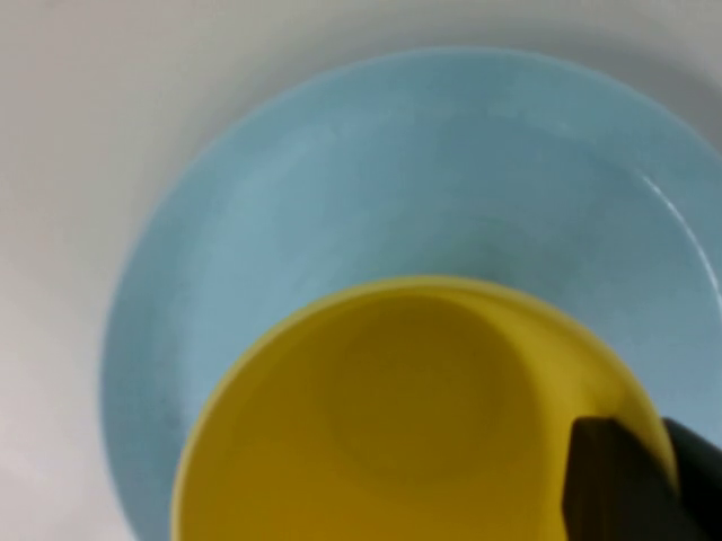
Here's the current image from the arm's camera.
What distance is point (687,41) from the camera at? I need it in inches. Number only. 7.3
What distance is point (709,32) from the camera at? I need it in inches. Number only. 7.3
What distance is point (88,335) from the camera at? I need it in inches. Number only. 8.5
